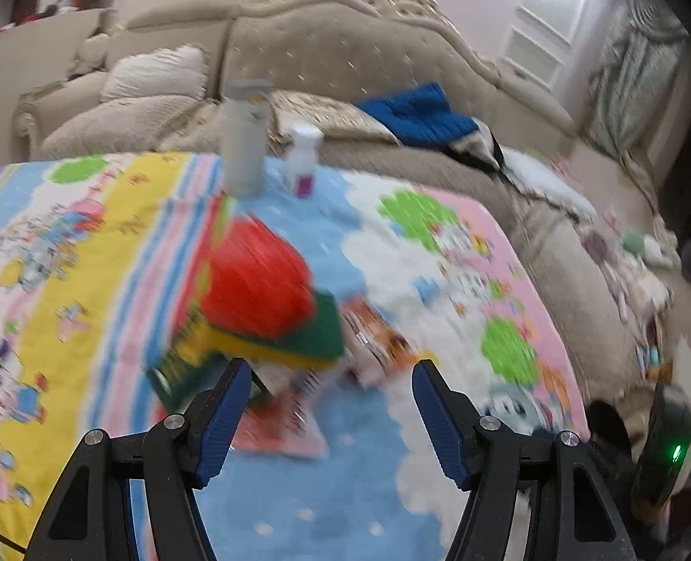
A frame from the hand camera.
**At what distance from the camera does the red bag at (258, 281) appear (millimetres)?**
about 123 millimetres

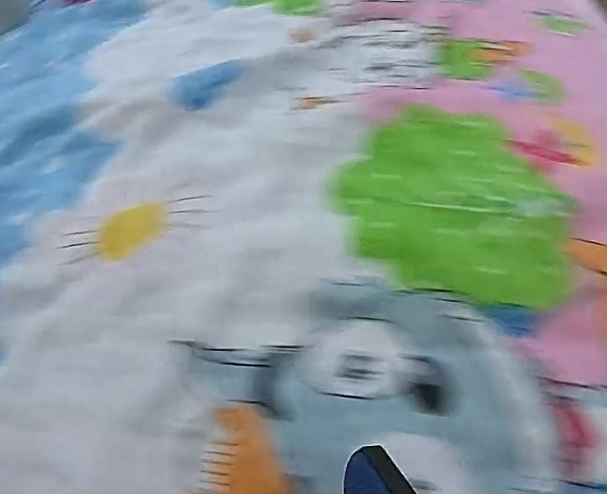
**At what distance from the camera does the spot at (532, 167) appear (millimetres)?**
about 203 millimetres

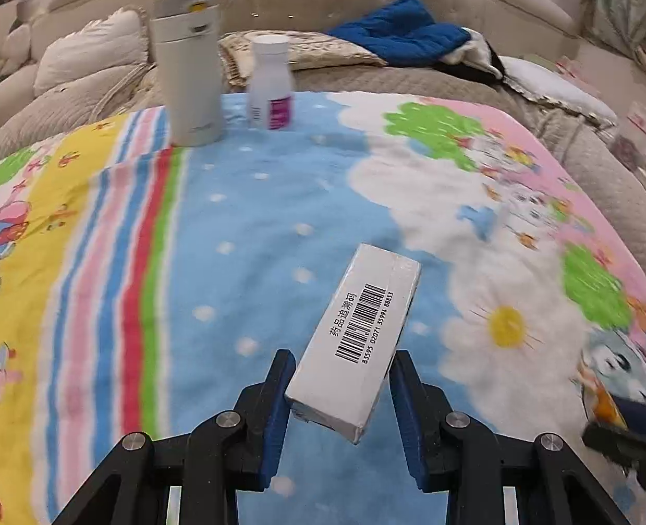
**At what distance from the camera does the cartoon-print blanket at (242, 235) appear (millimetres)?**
about 215 millimetres

